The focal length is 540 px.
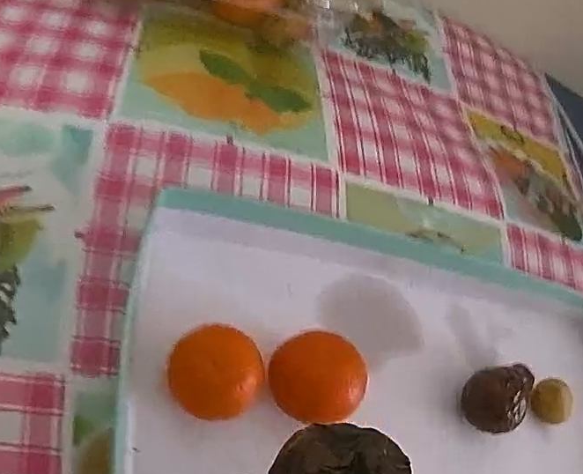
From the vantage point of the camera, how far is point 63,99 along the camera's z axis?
0.247 m

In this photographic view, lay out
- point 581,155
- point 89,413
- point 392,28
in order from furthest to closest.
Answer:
1. point 581,155
2. point 392,28
3. point 89,413

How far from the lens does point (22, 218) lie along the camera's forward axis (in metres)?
0.214

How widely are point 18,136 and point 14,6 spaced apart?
0.346ft

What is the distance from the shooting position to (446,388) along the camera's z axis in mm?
255

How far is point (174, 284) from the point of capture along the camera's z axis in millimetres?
223

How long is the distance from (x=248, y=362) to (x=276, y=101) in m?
0.168

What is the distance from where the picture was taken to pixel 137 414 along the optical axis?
0.623 feet

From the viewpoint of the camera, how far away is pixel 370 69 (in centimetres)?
37.5

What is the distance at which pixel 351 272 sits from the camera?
266mm

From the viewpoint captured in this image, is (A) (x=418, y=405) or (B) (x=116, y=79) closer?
(A) (x=418, y=405)

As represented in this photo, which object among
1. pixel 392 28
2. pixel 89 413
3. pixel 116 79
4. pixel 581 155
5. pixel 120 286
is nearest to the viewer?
pixel 89 413

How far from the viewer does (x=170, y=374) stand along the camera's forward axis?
18.9 centimetres

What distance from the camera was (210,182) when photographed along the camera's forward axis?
0.257 meters

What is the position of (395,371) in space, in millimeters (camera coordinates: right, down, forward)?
(49, 63, 247)

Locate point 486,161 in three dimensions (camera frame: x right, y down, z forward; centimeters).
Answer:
(13.6, -5.7, 36.6)

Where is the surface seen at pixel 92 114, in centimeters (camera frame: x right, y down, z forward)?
(-9.6, -6.3, 24.9)

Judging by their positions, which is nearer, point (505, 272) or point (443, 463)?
point (443, 463)

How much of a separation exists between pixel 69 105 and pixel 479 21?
15.55 inches

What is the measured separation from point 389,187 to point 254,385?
15.7cm

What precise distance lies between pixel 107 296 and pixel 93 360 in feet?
0.093

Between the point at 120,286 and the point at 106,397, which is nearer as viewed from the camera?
the point at 106,397

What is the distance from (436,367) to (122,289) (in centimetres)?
15.5
